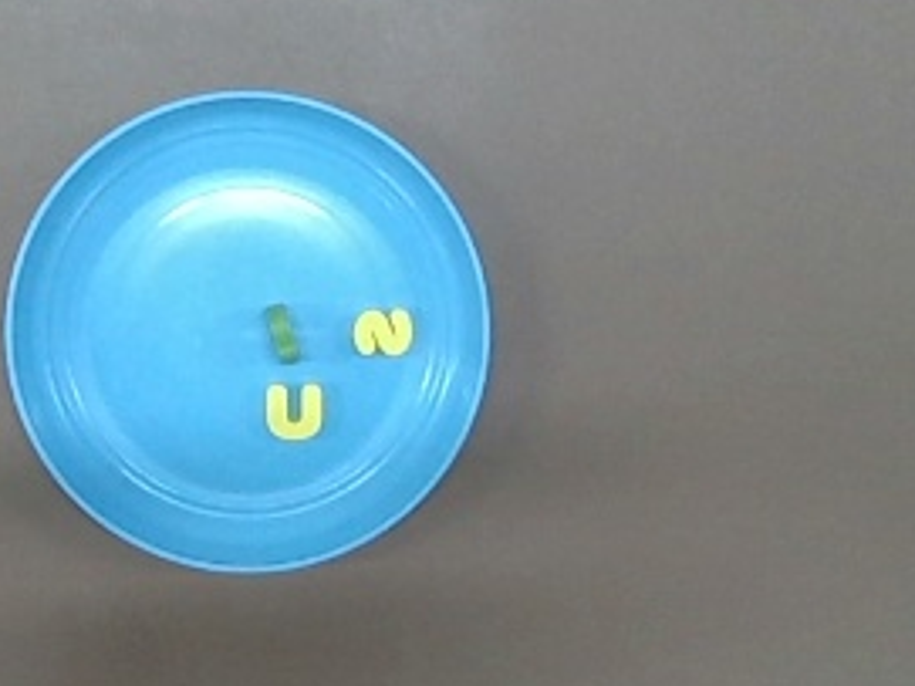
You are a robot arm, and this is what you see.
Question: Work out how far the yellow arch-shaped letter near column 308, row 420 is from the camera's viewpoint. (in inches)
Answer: 21.7

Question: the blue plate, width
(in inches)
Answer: 7.7

